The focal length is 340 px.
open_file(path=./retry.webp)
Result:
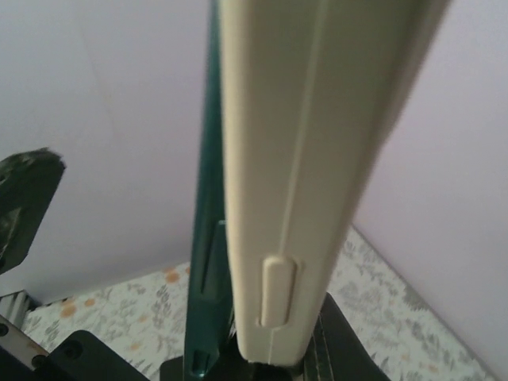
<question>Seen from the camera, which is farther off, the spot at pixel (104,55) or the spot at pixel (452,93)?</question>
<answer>The spot at pixel (104,55)</answer>
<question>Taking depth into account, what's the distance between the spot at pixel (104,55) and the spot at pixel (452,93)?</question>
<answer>54.5 cm</answer>
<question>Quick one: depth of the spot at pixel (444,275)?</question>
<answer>53.3 cm</answer>
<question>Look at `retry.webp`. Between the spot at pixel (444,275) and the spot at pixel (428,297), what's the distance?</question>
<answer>7.9 cm</answer>
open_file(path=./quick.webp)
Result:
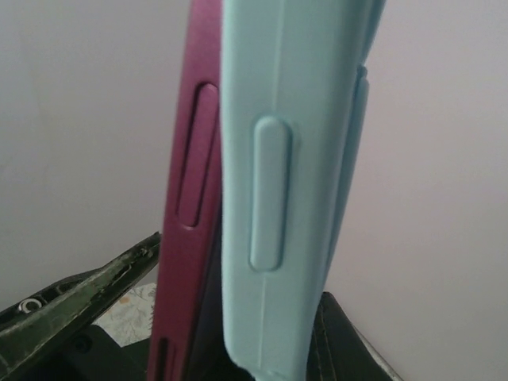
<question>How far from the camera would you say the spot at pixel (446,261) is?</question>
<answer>42.4 cm</answer>
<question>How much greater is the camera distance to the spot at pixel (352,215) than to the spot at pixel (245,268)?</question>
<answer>54.4 cm</answer>
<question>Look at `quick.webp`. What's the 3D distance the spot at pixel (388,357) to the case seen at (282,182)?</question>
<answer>65.1 cm</answer>
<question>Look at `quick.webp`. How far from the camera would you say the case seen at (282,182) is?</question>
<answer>4.9 cm</answer>
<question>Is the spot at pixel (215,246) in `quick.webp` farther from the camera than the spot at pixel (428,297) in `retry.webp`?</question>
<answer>No</answer>
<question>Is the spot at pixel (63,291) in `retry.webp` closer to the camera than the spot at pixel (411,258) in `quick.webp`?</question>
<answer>No</answer>
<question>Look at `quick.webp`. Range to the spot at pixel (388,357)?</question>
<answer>57.9 cm</answer>
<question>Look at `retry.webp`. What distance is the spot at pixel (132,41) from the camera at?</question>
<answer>59.4 cm</answer>
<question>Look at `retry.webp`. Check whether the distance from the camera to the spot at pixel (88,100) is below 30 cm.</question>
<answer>No</answer>
